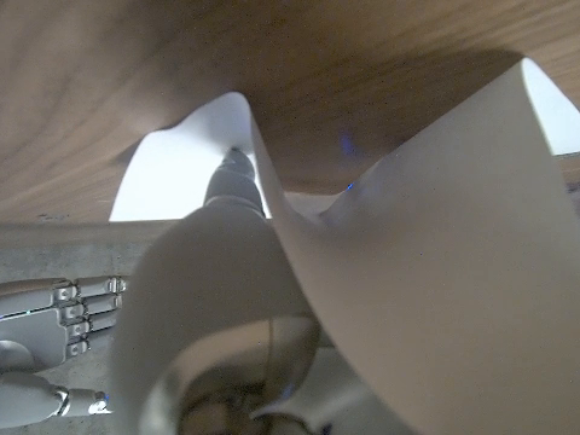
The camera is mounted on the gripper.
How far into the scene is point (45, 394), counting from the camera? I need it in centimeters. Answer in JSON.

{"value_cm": 29.3}

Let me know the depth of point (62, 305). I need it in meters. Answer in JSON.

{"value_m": 0.313}

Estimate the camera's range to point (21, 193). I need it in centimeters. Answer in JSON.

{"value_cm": 20.2}

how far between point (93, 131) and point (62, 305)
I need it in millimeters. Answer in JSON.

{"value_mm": 282}

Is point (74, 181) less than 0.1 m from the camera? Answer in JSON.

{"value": false}

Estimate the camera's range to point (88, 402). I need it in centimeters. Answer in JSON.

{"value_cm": 33.1}

